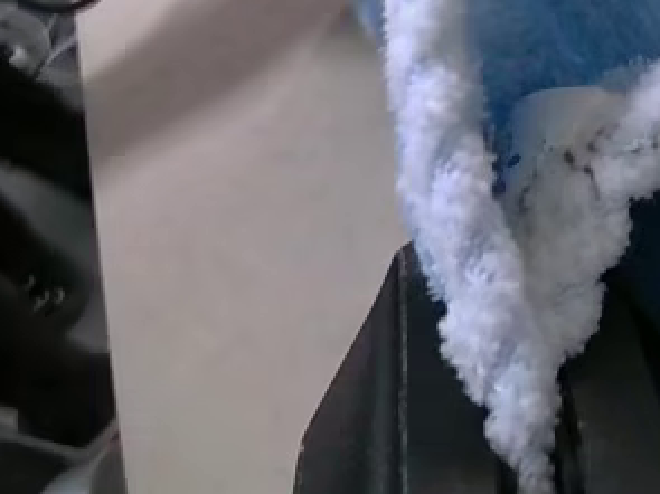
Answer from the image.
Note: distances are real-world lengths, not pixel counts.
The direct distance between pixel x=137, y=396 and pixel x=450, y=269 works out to 0.236 m.
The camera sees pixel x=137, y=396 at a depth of 0.285 m.
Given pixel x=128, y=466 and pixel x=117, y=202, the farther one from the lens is pixel x=117, y=202.
